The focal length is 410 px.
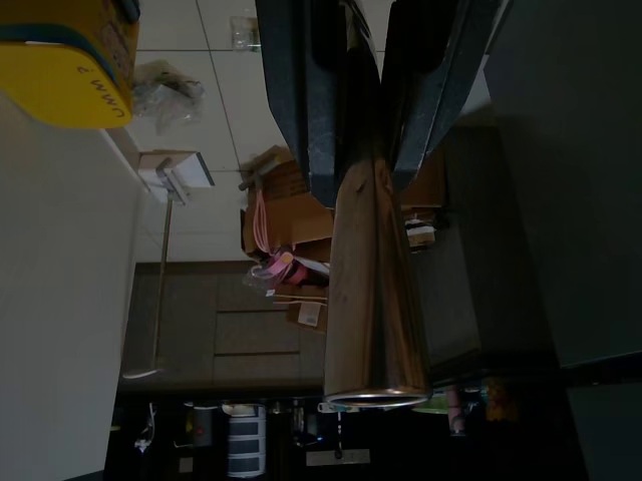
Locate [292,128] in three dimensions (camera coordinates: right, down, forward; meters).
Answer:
(-0.005, -0.020, 0.076)

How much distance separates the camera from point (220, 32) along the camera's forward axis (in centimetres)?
89.6

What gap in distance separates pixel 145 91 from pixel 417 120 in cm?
104.9

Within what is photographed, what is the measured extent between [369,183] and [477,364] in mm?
960

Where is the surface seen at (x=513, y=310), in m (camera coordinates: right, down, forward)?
(0.443, 0.172, 0.937)

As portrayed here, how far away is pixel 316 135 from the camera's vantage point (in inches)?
2.93

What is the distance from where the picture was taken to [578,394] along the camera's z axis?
877 mm

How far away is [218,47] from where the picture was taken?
3.026 feet

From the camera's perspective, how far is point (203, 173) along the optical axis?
1271mm

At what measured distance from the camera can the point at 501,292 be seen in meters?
0.956

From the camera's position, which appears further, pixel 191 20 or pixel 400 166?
pixel 191 20

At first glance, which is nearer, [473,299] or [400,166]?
[400,166]

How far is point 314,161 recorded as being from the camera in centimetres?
7.9

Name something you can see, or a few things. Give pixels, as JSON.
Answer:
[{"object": "broom pole", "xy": [373, 292]}]

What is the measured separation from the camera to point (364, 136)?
7.4 cm

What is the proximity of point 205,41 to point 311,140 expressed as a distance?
0.975 m

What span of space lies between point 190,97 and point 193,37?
0.492 ft
